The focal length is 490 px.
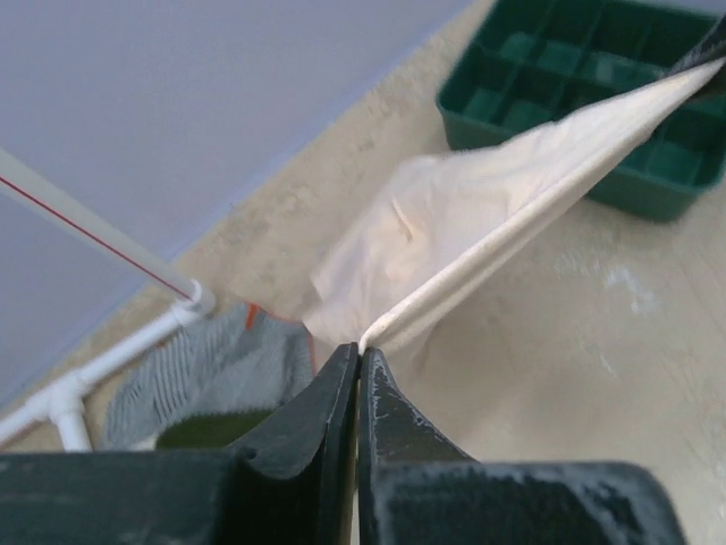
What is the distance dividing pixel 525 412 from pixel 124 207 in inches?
19.56

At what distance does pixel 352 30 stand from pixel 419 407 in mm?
468

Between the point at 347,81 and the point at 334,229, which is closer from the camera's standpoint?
the point at 334,229

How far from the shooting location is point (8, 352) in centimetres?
58.5

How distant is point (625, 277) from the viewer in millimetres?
515

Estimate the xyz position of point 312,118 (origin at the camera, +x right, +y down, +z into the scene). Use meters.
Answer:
(-0.069, -0.211, 0.677)

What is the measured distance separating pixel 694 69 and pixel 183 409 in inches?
20.39

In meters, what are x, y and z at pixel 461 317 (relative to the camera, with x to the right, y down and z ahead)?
(0.109, 0.049, 0.536)

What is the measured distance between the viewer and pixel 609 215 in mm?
546

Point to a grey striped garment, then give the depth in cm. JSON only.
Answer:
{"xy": [216, 369], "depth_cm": 53.8}

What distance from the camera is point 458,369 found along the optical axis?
1.689 ft

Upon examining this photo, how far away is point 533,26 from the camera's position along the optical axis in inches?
25.33

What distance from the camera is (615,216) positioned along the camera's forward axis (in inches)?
21.46

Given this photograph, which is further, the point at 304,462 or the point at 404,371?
the point at 404,371

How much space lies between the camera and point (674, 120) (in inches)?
21.06

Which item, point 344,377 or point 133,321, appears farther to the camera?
point 133,321

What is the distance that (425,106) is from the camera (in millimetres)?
667

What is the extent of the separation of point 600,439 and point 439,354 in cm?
17.6
